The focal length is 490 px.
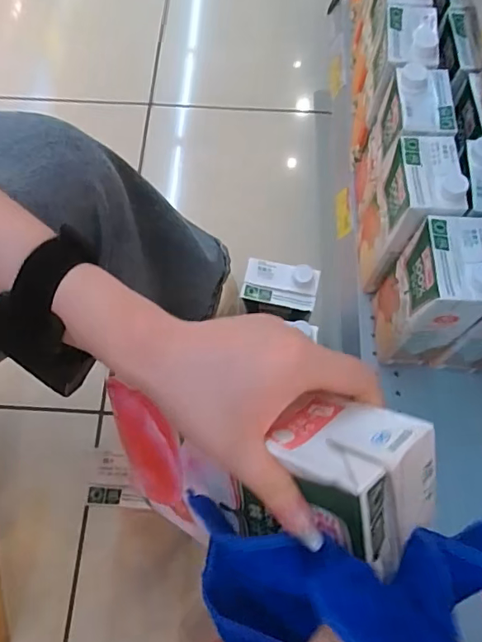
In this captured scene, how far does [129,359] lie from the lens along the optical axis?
0.761 ft

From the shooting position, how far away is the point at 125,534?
671 mm

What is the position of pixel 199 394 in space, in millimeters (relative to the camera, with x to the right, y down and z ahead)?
(-19, 33, 223)

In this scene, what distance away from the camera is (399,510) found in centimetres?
20.9

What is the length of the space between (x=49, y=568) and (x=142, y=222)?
19.99 inches

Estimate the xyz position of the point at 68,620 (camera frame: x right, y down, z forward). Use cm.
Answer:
(-22.8, 39.8, 65.0)

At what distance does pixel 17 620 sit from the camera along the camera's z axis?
25.35 inches

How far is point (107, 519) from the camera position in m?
0.674

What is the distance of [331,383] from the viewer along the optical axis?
9.06 inches

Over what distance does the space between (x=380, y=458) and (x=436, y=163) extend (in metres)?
0.394

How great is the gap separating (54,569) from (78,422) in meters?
0.198

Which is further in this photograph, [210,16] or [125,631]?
[210,16]

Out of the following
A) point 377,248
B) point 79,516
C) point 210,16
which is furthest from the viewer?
point 210,16

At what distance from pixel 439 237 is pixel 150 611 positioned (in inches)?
23.22

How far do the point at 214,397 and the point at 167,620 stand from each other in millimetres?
568

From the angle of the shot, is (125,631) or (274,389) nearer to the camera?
(274,389)

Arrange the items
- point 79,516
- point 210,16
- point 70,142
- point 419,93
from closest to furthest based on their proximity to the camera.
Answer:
1. point 70,142
2. point 419,93
3. point 79,516
4. point 210,16

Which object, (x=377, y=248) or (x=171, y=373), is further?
(x=377, y=248)

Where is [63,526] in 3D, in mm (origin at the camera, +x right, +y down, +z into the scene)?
(-245, 285, 677)

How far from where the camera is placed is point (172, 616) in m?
0.651

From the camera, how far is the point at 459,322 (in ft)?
1.638

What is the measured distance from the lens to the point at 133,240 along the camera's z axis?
1.290 feet

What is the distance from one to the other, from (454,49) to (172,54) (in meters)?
1.467
